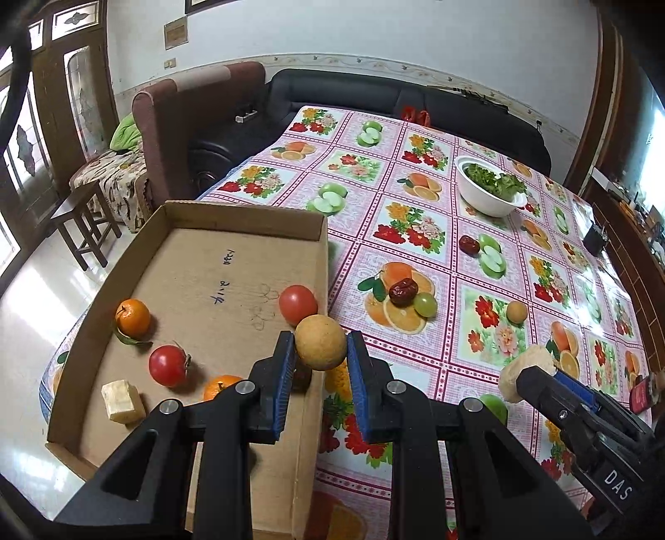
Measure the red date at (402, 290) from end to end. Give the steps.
True span ~ 2.6 cm
Edges: (398, 281), (410, 305)
Span in pixels = sqrt((410 - 398)**2 + (305 - 281)**2) = 27 px
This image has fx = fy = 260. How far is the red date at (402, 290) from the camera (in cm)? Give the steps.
Distance from the camera = focal length * true span / span in pixels = 260 * 2.6 / 27 = 25.0 cm
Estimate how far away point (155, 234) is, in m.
0.259
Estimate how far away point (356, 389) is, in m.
0.087
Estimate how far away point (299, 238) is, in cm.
29.5
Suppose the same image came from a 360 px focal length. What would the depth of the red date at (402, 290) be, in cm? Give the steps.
Distance from the camera = focal length * true span / span in pixels = 360 * 2.6 / 27 = 34.7 cm
